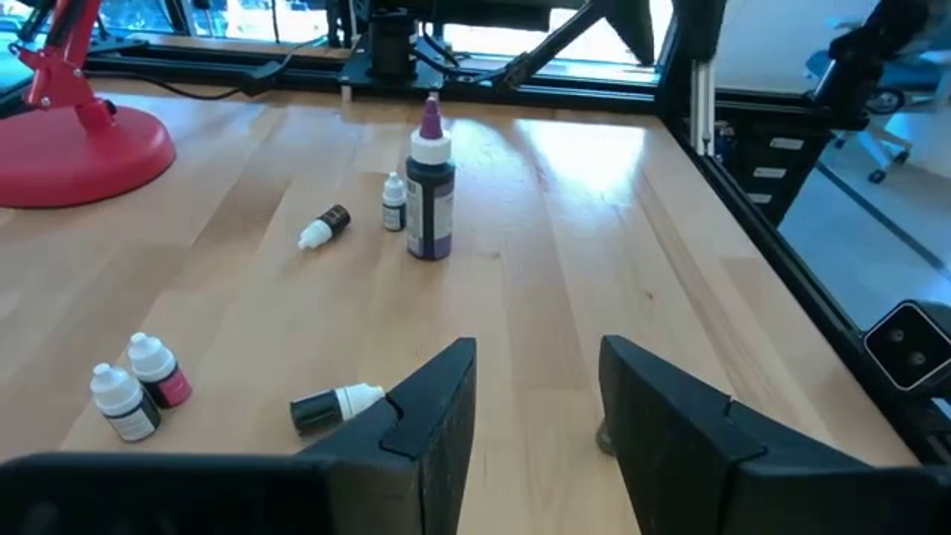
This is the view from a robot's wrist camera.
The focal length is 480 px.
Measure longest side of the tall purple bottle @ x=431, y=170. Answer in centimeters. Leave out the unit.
11.7
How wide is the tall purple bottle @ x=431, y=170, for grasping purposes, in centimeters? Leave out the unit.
3.2
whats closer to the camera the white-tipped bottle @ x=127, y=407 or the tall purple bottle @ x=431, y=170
white-tipped bottle
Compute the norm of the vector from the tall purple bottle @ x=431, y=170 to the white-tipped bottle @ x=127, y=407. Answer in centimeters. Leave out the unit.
21.3
